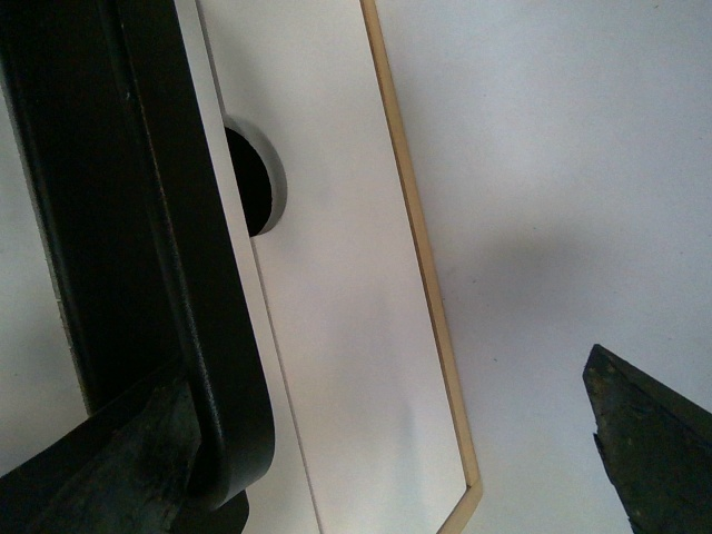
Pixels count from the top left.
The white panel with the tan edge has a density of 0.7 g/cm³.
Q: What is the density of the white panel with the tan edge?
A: The white panel has a density of 0.7 g/cm³.
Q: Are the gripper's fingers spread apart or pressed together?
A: The gripper's fingers are spread apart.
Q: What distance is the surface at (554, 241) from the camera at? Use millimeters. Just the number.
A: 193
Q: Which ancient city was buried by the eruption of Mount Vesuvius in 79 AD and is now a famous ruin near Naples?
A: Pompeii
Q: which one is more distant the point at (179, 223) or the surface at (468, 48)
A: surface at (468, 48)
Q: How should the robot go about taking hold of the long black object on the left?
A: Grip it firmly by its edge
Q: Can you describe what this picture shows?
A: A close-up of a long black object with a rounded end beside a white panel with a dark rounded cut-out and a light wood-coloured edge, with two dark gripper fingertips at the bottom.
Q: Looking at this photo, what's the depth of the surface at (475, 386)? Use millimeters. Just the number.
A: 226
